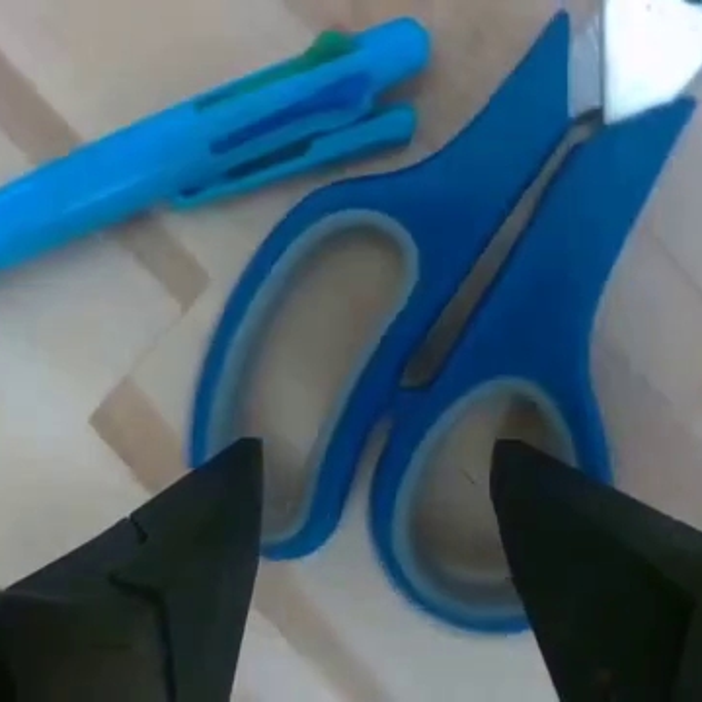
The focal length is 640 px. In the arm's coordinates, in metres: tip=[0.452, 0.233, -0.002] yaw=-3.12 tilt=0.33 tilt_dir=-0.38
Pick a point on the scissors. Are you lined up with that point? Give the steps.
Scissors: at (445, 361)
Spot straight below the gripper: (382, 464)
Error right in the picture ≈ 0.010 m
Error up in the picture ≈ 0.020 m
Picture right, in the arm's axes = (cos(yaw), sin(yaw)) = (cos(-3.12), sin(-3.12)) = (-1.000, -0.022)
Picture up, in the arm's axes = (-sin(yaw), cos(yaw)) = (0.022, -1.000)
Move = error right * picture right + error up * picture up = 0.010 * (-1.000, -0.022) + 0.020 * (0.022, -1.000) = (-0.010, -0.020) m
Target = tip + move = (0.452, 0.233) + (-0.010, -0.020) = (0.442, 0.213) m
Length of the move = sqrt((-0.010)^2 + (-0.020)^2) = 0.022 m
Lined up (within 0.02 m)? 0.022 >= 0.02, so no
